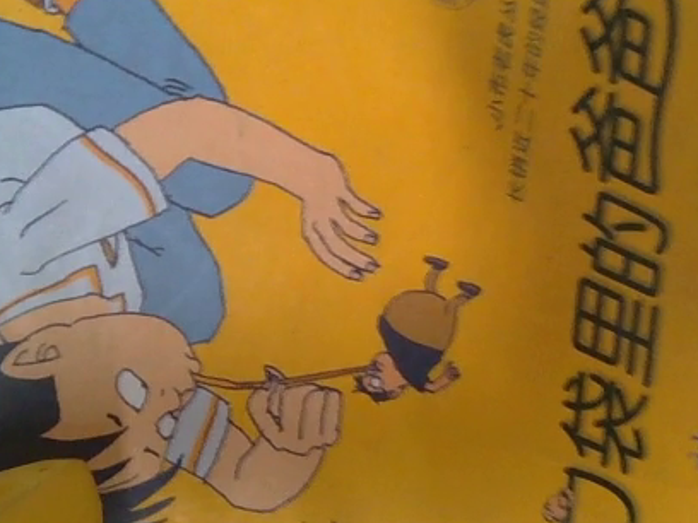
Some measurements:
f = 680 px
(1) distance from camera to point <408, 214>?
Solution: 109 mm
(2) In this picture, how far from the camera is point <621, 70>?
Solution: 108 mm
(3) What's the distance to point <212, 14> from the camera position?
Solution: 106 mm
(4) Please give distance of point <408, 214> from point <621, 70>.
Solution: 43 mm
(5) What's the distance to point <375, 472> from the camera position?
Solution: 111 mm
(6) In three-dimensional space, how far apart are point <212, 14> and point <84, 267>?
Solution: 44 mm
